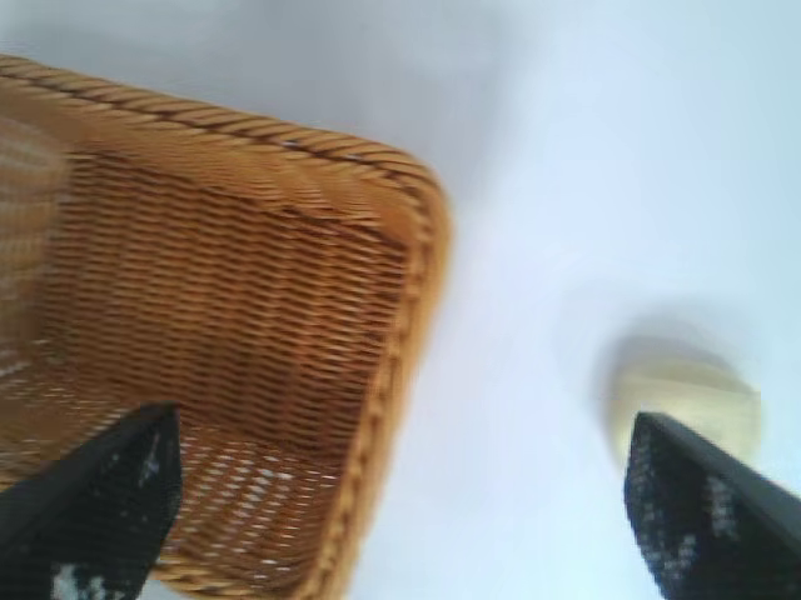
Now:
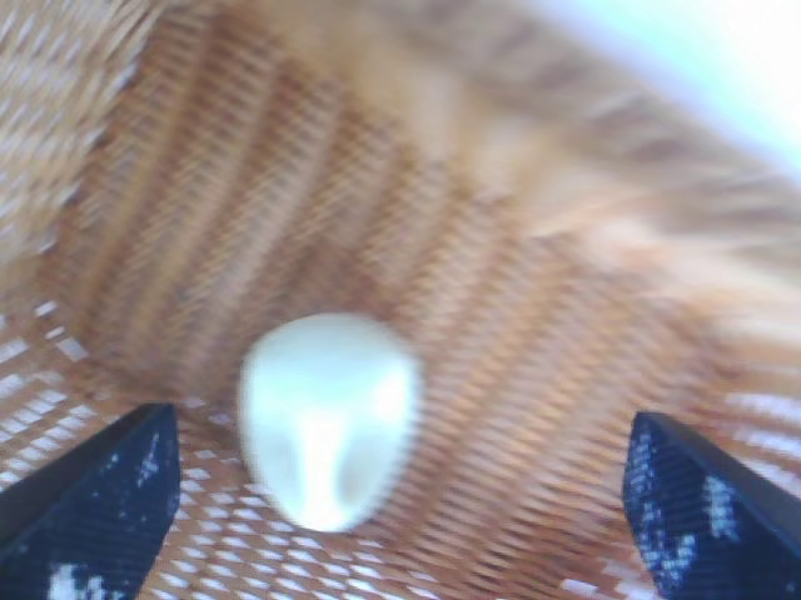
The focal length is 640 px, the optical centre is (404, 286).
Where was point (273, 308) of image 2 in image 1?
[147, 302]
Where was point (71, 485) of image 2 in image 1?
on the gripper
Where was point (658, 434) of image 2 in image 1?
on the gripper
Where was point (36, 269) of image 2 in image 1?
[28, 319]
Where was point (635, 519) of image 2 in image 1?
on the gripper
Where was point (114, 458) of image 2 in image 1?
on the gripper
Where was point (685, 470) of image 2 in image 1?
on the gripper
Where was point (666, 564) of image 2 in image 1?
on the gripper
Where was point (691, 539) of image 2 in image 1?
on the gripper
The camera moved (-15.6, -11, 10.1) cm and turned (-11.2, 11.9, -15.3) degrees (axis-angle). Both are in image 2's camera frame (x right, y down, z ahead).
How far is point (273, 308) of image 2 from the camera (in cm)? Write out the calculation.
Same point in image 1: (147, 302)
Lens distortion: small
Corrected for the turn = (147, 302) rotated by (11.2, -11.9, 15.3) degrees = (-9, 73)
Disparity in x = -9 - 273 = -282 px
Pixels from centre = -9 - 404 = -413 px
Depth = (focal length · move right - pixels from centre · move ahead) / disparity = (640 · (-15.6) - (-413) · 10.1) / (-282) = (-9984 - (-4171.3)) / (-282) = -5812.7 / (-282) = 20.6 cm
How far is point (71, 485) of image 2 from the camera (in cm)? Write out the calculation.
Same point in image 1: it moves with the camera, so can't triangulate
Depth ≈ 8.7 cm
